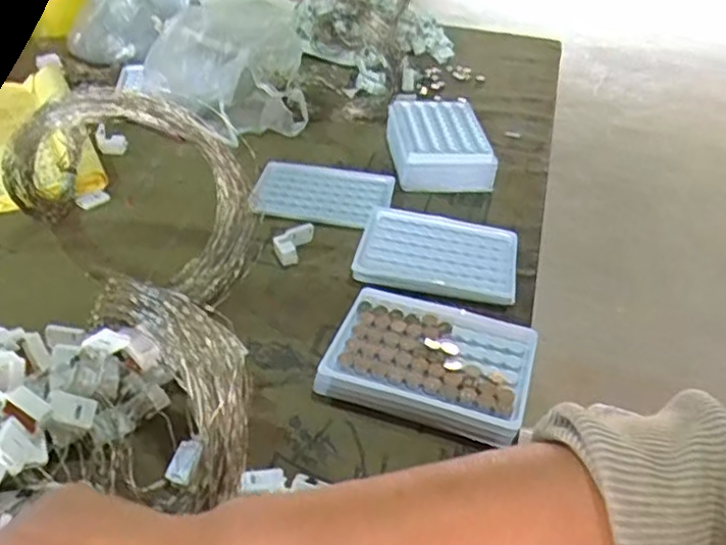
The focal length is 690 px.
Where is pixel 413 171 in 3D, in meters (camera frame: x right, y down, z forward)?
(0.050, -0.100, 0.681)

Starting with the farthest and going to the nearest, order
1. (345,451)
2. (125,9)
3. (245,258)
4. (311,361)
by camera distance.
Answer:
(125,9) → (245,258) → (311,361) → (345,451)

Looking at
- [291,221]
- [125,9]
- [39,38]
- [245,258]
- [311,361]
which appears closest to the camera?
[311,361]

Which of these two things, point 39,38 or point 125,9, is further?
point 39,38

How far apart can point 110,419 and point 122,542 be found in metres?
0.158

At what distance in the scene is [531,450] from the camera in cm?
31.6

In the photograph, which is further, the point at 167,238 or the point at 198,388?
the point at 167,238

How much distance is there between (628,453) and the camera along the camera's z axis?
28.5 cm

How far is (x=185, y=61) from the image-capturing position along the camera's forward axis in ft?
2.573

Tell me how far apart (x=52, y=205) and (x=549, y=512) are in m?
0.484

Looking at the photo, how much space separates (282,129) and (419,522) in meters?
0.577

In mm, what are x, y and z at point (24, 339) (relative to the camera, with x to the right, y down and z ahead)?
(-195, 39, 397)

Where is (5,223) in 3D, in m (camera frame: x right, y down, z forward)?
(-0.301, -0.042, 0.582)

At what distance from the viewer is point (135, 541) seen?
0.268m

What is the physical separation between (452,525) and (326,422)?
16.3cm

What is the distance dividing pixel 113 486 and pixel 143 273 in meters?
0.213

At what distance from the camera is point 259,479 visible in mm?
379

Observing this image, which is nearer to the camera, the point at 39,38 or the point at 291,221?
the point at 291,221

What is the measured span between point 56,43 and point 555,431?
89.7cm

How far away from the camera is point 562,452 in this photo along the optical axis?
30.6 cm

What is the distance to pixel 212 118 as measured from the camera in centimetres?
74.1

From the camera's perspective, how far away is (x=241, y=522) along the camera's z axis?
0.914ft

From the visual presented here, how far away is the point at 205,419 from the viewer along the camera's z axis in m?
0.348
